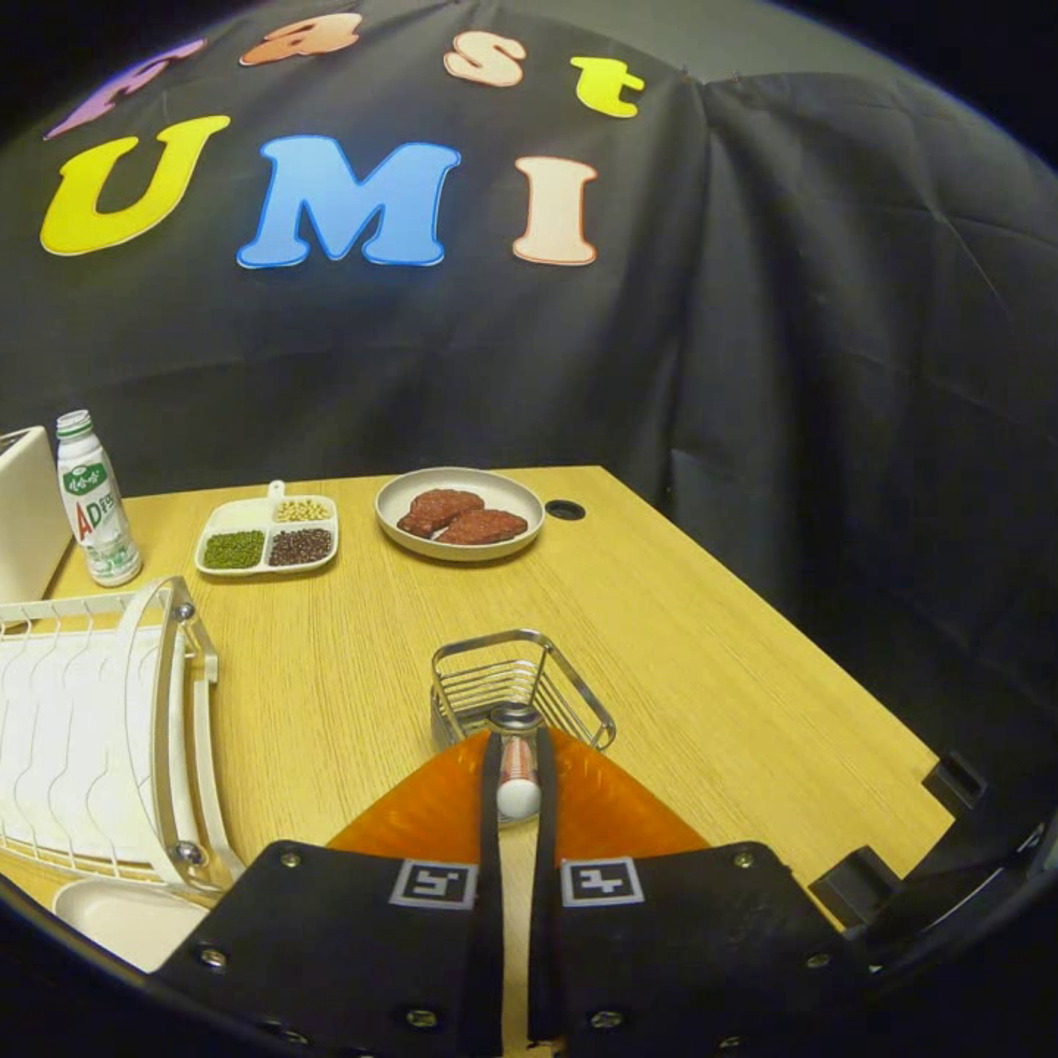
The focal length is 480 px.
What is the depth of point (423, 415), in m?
0.824
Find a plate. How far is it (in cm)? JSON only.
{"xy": [504, 494], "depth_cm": 61.5}
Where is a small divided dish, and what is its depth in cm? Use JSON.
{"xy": [250, 516], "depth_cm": 49.8}
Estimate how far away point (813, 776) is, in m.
0.267
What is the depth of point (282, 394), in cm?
68.0
